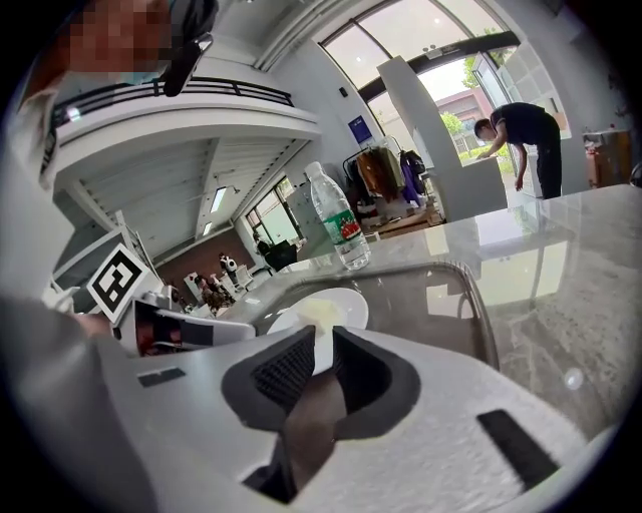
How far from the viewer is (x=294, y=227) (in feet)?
14.90

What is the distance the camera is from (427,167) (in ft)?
4.81

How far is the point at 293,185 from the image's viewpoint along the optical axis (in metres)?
3.62

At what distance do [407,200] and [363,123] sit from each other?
1.60 meters

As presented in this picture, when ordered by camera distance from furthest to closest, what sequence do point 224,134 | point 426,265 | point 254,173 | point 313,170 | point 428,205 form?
point 254,173 → point 428,205 → point 224,134 → point 313,170 → point 426,265

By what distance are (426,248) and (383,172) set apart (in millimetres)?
2442

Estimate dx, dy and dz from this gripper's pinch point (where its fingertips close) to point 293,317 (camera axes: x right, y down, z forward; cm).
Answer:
(-4.0, 5.4, 12.1)

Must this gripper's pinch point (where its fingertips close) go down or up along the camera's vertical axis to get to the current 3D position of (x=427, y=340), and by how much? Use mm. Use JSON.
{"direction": "down", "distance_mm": 29}

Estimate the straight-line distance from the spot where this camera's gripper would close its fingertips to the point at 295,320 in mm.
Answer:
134

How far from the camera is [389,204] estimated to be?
2431mm

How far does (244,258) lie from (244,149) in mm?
3898

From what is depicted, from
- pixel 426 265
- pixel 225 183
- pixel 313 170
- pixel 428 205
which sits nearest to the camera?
pixel 426 265

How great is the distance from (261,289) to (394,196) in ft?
8.34

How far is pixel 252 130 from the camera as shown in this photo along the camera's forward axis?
66.43 inches

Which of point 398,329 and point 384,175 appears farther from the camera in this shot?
point 384,175

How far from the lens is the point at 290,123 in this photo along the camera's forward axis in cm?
209.3

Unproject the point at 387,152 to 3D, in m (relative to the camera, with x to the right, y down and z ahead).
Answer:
(1.005, -1.522, 1.995)

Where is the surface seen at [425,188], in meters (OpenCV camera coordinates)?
(1.629, -0.981, 2.021)

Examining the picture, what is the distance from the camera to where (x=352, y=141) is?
2.44m

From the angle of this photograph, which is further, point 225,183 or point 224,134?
point 225,183

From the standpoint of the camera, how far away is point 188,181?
213.6cm

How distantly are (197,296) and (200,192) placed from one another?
12.510ft

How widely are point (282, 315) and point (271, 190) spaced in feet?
15.91

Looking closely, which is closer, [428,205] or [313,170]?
[313,170]

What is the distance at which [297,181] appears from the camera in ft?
11.53

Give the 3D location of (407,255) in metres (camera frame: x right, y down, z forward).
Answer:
(0.156, 0.010, 0.255)

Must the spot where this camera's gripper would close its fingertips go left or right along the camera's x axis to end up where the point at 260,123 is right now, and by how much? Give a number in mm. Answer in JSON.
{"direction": "left", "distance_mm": 880}
